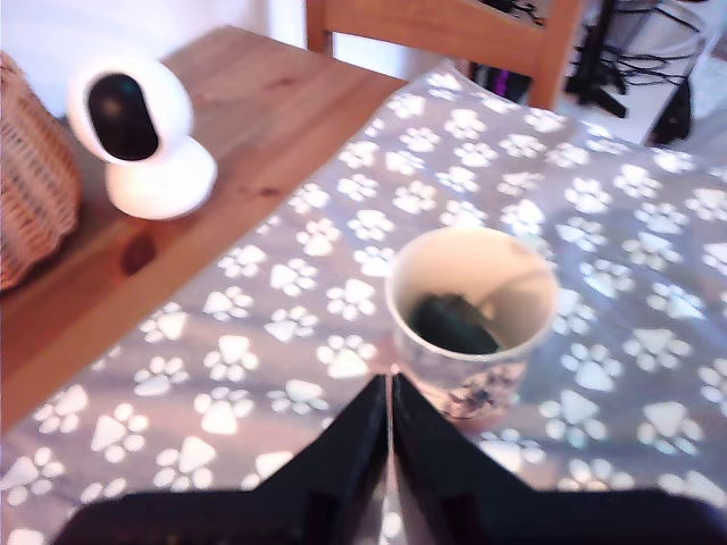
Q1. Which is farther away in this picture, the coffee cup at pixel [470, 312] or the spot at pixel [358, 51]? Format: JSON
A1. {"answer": "spot at pixel [358, 51]"}

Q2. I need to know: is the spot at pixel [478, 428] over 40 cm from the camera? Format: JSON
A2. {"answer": false}

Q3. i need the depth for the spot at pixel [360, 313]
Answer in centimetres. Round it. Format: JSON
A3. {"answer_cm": 34}

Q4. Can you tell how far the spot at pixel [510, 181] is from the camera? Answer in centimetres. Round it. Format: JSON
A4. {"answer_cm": 41}

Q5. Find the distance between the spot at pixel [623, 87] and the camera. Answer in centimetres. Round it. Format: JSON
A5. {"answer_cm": 111}

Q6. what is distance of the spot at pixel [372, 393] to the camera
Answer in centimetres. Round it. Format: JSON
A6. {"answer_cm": 12}

